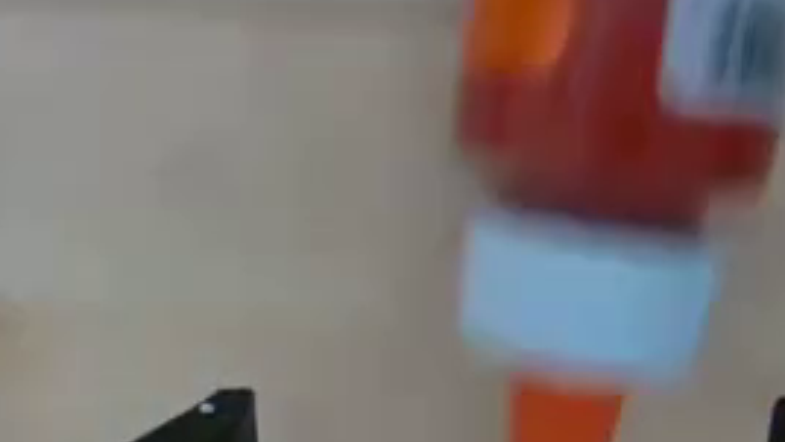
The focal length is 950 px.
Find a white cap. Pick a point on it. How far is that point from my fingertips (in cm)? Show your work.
Where the fingertips would meet: at (521, 433), depth ~ 10.9 cm
White cap: at (587, 297), depth ~ 8.6 cm
Forward = object depth - fingertip depth = 8.6 - 10.9 = -2.3 cm
Right of the fingertips ~ 0.4 cm
Down from the fingertips ~ -1.6 cm
Straight-line distance = sqrt(forward**2 + right**2 + down**2) = sqrt((-2.3)**2 + 0.4**2 + (-1.6)**2) = 2.8 cm
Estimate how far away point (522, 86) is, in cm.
8.5
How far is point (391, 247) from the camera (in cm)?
12.2
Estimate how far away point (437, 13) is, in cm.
11.5
